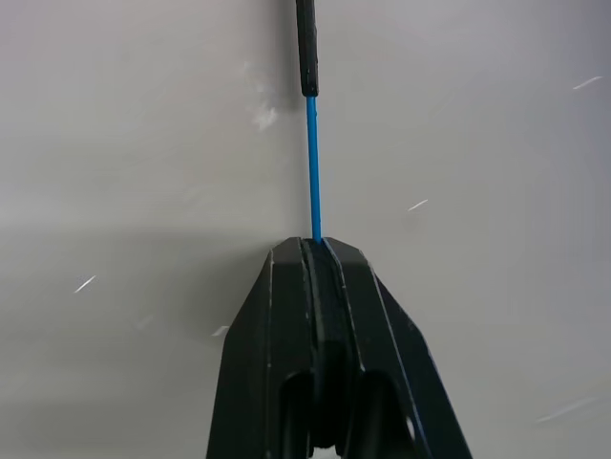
Question: Who's farther from the camera here, the spot at pixel 372,288 or the spot at pixel 280,76?
Answer: My answer is the spot at pixel 280,76.

Question: Tell me the distance from the camera to the spot at pixel 287,47. (in inches)
Answer: Estimated at 3.6 in.

Question: How long would a straight line from the spot at pixel 310,15 to the spot at pixel 232,76 be? (in inches)
Answer: 0.9 in

Question: So how far away from us is the spot at pixel 238,185 in this picture? (in inches)
Answer: 3.8 in from the camera.

